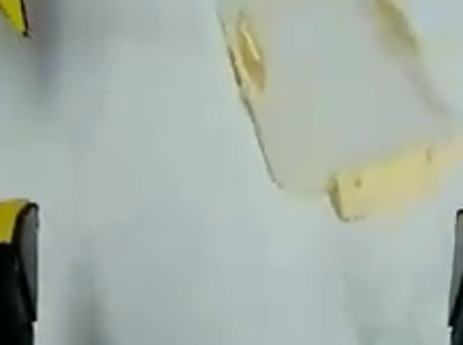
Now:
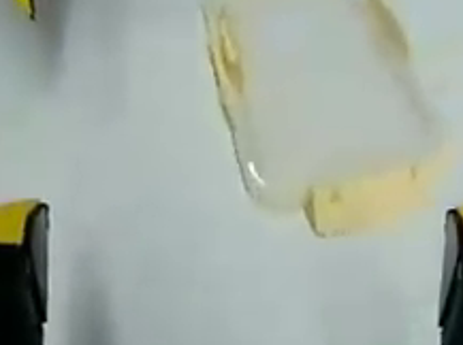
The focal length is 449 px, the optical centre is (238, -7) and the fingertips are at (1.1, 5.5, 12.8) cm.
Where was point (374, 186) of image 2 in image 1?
[394, 171]
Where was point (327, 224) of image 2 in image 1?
[350, 209]
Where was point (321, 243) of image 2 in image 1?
[344, 227]
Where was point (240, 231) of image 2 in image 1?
[261, 219]
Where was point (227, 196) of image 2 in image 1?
[250, 186]
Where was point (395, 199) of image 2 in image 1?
[414, 183]
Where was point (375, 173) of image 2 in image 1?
[393, 159]
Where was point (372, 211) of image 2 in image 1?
[393, 196]
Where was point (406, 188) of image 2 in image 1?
[423, 171]
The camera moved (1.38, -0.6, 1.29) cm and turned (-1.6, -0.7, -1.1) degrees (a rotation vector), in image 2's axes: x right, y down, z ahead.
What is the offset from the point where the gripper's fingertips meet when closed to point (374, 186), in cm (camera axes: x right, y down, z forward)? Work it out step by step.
Match in image 1: (394, 171)
Lens distortion: large, but it mostly cancels out here
Corrected for the turn = (394, 171) rotated by (1.6, 0.7, 1.1) degrees = (395, 160)
Disparity in y = 160 − 186 = -26 px
Pixels from centre = 160 − (-7) = 167 px
Depth = (focal length × move down − pixels from centre × move ahead) / disparity = (449 × (-0.6) − 167 × 1.29) / (-26) = (-269.4 − 215.43) / (-26) = -484.83 / (-26) = 18.6 cm
Right of the camera ≈ 6.2 cm
Down from the camera ≈ 8.9 cm
From the fingertips = (right, down, depth) − fingertips = (6.2, 8.9, 18.6) − (1.1, 5.5, 12.8) = (5.1, 3.4, 5.8) cm
Between the fingers? no
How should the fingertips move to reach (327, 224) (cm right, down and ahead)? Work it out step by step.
Match in image 1: (350, 209)
Lens distortion: too large to triangulate
Depth ≈ 18.0 cm
Right of the camera ≈ 4.0 cm
Down from the camera ≈ 10.4 cm
From the fingertips = (right, down, depth) − fingertips = (4.0, 10.4, 18.0) − (1.1, 5.5, 12.8) = (2.9, 4.9, 5.2) cm
Between the fingers? no
